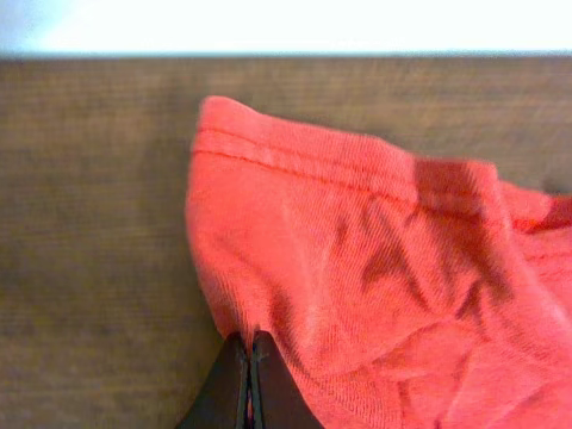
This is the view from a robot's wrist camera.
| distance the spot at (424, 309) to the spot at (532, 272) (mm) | 35 |
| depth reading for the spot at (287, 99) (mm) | 124 |
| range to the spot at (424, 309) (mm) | 114 |
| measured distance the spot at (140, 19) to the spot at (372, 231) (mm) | 92 |
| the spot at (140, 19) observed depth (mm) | 110 |
